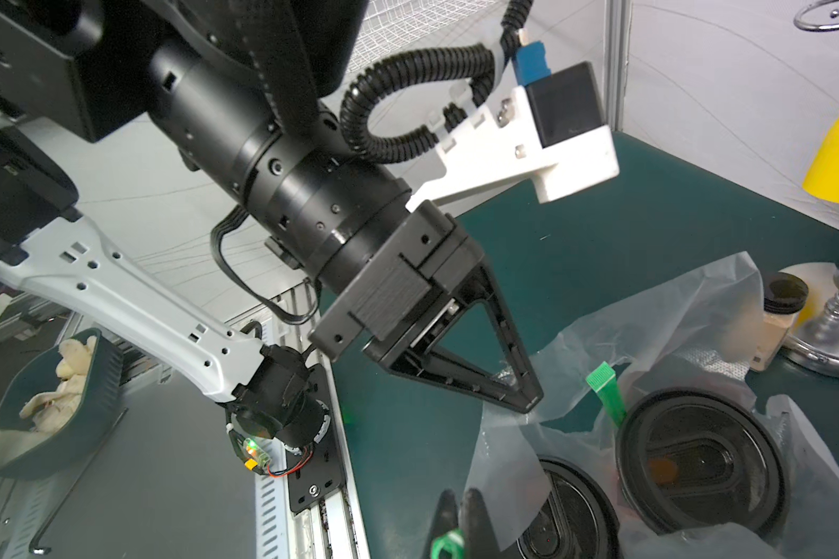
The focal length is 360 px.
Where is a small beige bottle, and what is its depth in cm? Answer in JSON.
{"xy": [777, 324], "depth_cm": 35.7}
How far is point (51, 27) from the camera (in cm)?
12.0
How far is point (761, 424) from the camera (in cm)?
21.3
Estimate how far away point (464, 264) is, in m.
0.137
